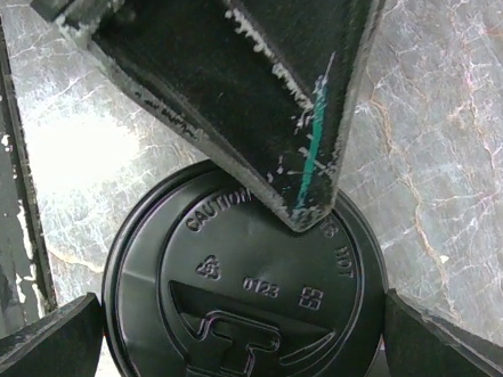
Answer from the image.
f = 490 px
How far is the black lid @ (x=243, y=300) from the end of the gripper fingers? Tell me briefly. roughly 1.0 cm
